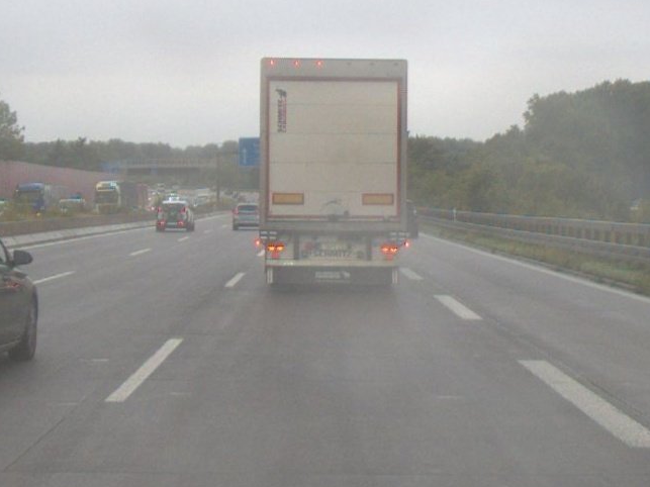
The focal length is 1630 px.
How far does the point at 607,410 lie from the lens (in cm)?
1246

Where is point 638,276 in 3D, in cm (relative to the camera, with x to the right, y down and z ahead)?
(606, 60, 3151)

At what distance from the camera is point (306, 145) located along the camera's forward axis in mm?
27744

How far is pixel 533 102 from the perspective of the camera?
27.6 meters

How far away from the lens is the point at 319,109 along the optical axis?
1090 inches

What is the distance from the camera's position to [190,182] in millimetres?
27557

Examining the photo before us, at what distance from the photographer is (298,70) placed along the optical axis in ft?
90.7

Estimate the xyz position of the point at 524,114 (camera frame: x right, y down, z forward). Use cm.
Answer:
(336, -208, 2744)

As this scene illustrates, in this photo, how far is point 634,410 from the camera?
40.6 ft

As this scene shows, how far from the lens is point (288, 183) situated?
27753mm

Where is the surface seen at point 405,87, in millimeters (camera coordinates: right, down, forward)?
(1387, -2539, 27764)

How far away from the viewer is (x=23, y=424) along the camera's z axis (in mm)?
11472
